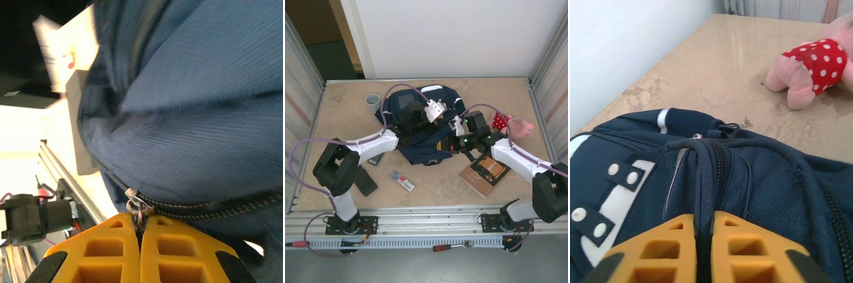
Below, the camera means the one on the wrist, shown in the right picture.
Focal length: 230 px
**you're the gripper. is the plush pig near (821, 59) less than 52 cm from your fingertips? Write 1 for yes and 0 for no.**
1

